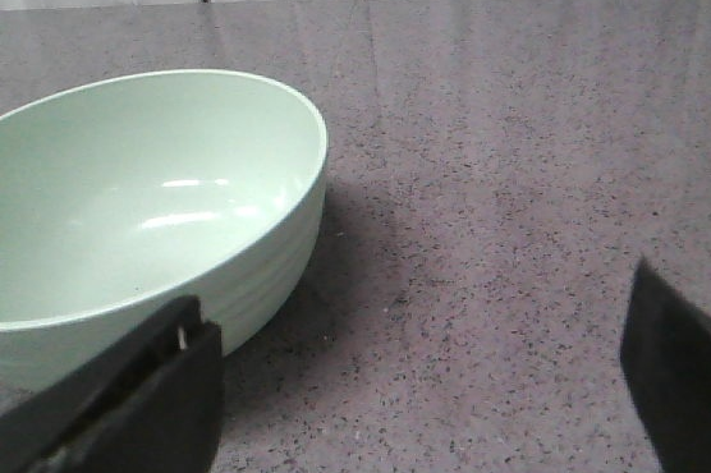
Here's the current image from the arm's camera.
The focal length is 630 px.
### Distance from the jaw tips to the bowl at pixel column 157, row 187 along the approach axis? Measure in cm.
26

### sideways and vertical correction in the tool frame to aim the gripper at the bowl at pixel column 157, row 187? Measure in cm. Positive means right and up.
(-16, -8)

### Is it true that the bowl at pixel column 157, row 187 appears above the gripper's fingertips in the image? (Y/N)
Y.

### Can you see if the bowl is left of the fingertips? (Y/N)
Y.

